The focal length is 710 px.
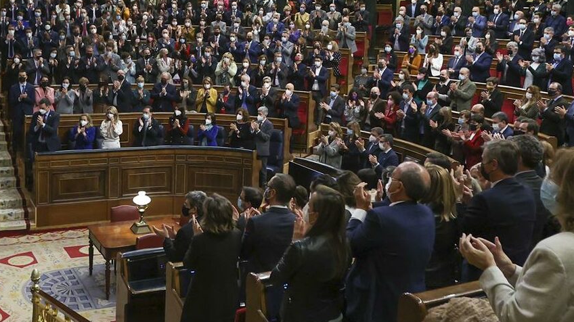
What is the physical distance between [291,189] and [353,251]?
1.01 m

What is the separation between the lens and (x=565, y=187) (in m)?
2.23

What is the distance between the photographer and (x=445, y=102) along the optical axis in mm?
11335

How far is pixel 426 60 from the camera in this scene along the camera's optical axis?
1419 centimetres

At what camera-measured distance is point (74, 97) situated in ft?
41.6

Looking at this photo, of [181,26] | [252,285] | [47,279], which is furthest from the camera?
[181,26]

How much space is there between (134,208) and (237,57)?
6.17 m

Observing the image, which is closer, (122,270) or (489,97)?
(122,270)

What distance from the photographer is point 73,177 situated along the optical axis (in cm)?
1169

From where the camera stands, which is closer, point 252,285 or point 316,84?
point 252,285

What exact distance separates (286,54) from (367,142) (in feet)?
13.5

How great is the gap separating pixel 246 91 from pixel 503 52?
4.76m

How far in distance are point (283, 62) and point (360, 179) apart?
9.68m

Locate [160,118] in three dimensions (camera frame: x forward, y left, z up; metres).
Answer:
(13.17, 2.35, 0.80)

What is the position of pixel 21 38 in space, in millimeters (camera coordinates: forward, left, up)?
(14603, 5560, 2555)

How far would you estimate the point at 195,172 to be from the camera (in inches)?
497

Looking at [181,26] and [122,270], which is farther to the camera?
[181,26]

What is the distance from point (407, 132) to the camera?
11550mm

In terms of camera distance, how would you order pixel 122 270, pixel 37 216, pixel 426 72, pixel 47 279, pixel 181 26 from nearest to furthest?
pixel 122 270, pixel 47 279, pixel 37 216, pixel 426 72, pixel 181 26

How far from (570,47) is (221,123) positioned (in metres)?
6.23

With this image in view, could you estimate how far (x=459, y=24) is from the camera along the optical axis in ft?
52.3

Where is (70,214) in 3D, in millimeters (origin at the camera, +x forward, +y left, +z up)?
(11777, 3571, -870)

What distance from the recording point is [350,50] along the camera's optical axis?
16952mm
